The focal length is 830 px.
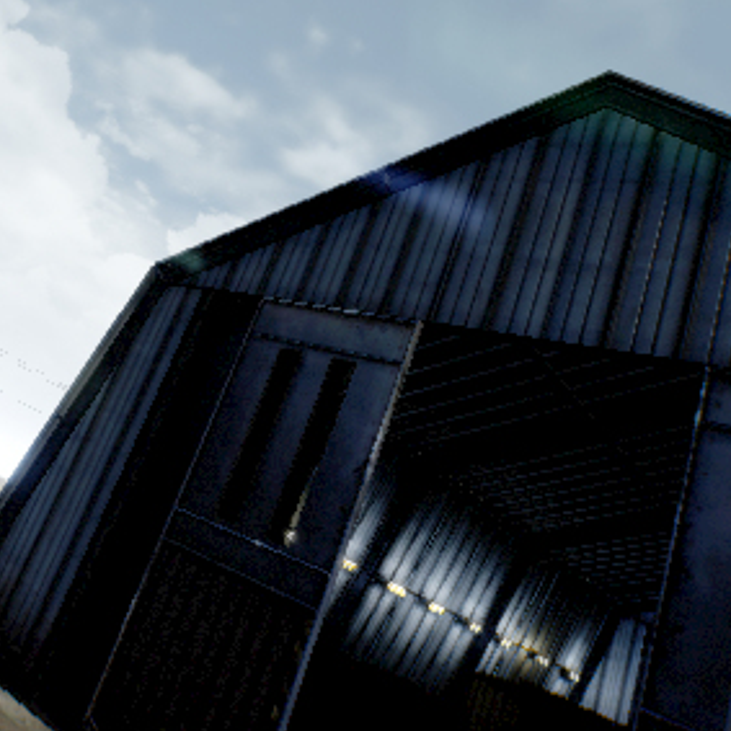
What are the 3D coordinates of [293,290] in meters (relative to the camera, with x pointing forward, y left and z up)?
(20.78, 1.90, 1.98)

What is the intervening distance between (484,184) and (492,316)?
3.42 meters

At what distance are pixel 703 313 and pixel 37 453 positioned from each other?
16979 millimetres

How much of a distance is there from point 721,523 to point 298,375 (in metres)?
8.91

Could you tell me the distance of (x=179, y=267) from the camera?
2323 cm

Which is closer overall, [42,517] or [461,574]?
[42,517]

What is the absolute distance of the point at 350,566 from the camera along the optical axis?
1393 inches

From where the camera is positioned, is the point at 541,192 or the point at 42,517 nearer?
the point at 541,192

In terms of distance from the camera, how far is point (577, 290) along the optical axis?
17150 mm

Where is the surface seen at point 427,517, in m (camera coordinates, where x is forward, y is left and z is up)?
(39.18, -2.42, -6.33)

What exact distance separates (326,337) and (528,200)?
5471mm

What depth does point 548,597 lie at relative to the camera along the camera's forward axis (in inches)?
2063

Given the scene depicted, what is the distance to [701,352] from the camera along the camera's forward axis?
15623mm

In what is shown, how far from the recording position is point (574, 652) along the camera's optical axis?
58225mm

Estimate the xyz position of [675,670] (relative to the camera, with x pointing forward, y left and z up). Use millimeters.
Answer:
(13979, -4396, -4270)

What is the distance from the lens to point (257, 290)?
2139 centimetres

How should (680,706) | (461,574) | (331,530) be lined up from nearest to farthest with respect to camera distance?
1. (680,706)
2. (331,530)
3. (461,574)

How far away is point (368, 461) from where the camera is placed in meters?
17.7

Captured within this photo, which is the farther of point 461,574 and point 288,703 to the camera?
point 461,574

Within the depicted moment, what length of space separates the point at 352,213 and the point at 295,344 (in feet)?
12.3

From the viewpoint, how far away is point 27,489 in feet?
74.2

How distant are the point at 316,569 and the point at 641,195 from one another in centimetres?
991

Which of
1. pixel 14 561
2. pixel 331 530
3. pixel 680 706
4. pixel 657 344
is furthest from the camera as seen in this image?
pixel 14 561
